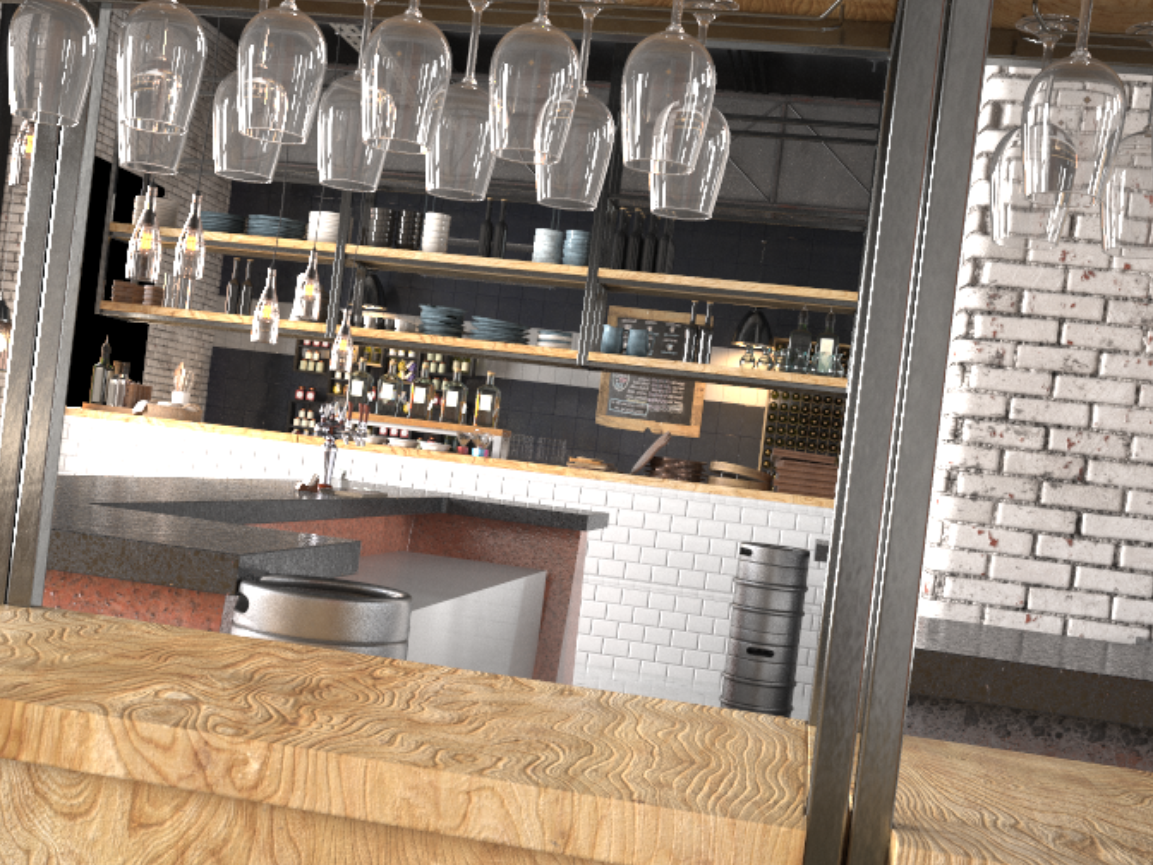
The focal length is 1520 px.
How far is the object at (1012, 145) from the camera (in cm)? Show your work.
Endpoints: (1039, 13), (1027, 235)
Real size ≈ 26.9 cm
Size in pixels = √((1039 − 1027)² + (235 − 13)²) = 222 px
Distance from the camera = focal length × real size / size in pixels = 1520 × 26.9 / 222 = 184.2 cm
